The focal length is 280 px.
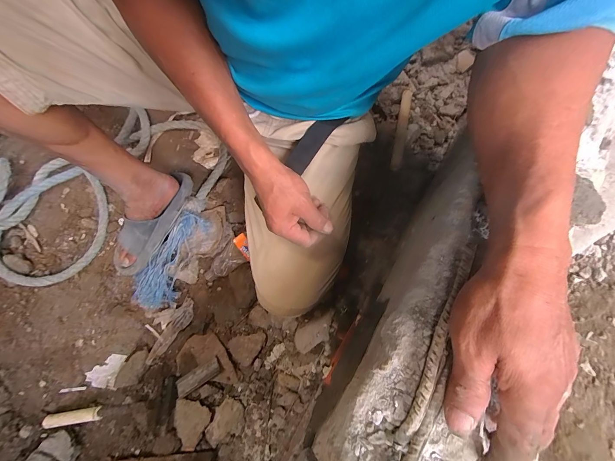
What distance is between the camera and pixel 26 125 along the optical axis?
0.422 meters

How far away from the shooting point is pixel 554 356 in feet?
0.598

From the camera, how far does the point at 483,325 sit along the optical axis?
0.191 m

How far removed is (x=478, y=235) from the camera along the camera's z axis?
0.267 meters

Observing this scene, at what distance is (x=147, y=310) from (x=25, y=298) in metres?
0.305

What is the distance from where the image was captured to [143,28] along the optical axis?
304 mm

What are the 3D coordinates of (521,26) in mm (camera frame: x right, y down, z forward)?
(178, -170, 234)

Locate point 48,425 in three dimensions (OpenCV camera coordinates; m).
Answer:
(-0.583, 0.439, 0.632)

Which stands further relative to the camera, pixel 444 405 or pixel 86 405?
pixel 86 405

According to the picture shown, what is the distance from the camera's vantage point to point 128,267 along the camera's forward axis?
674mm

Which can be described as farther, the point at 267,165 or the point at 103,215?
the point at 103,215

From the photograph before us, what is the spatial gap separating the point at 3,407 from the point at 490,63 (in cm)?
110.3

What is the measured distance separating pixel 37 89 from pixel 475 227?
561 millimetres

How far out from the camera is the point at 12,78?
1.149 feet

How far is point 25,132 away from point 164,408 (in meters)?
0.574

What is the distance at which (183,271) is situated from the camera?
70.5cm

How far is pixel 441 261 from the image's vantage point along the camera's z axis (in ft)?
0.872

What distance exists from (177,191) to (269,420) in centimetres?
57.3

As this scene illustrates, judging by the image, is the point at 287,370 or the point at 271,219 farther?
the point at 287,370

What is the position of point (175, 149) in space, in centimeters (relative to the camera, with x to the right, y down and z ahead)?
(-37.4, -22.8, 79.2)

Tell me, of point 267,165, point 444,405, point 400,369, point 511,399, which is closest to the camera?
point 511,399

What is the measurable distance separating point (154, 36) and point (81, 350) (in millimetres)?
754

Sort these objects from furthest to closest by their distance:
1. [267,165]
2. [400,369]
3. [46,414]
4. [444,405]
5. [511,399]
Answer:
[46,414]
[267,165]
[400,369]
[444,405]
[511,399]
